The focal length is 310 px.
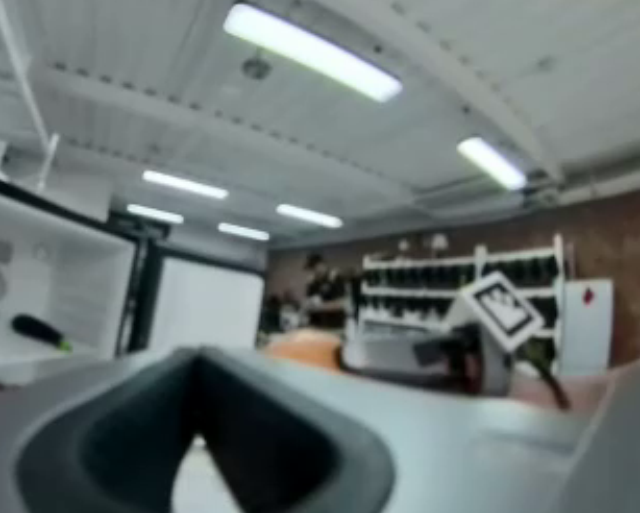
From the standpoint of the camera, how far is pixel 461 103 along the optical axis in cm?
266.8

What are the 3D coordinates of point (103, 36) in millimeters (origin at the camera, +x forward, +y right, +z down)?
(1610, -1543, -1689)

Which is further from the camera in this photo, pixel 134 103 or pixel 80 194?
pixel 80 194

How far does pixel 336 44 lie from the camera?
5.214ft

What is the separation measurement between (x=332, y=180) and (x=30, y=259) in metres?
4.183

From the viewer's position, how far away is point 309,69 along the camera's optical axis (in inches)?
89.50

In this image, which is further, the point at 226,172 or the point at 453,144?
the point at 226,172

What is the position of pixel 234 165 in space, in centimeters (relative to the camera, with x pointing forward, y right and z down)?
(409.0, -112.2, -123.6)

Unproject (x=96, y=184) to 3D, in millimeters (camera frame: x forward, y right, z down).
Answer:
(4362, -3772, -1157)

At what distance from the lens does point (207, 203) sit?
15.980 ft

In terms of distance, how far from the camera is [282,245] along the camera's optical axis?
6.003 meters

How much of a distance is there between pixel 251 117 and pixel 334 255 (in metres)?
3.461

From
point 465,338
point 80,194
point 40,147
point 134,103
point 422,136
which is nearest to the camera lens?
point 465,338

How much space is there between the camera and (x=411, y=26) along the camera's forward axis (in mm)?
1793

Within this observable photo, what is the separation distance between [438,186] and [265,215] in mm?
2697

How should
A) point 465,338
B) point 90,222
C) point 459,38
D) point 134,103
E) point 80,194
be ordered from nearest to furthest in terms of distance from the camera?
point 465,338, point 90,222, point 459,38, point 134,103, point 80,194

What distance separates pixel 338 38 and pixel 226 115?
1.497 meters

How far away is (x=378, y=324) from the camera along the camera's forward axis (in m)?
5.196

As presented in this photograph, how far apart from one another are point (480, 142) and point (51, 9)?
3604 mm

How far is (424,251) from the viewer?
4928mm

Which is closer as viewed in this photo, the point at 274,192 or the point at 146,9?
the point at 146,9

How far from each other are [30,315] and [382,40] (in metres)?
2.384

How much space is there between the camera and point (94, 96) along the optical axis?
2182 millimetres
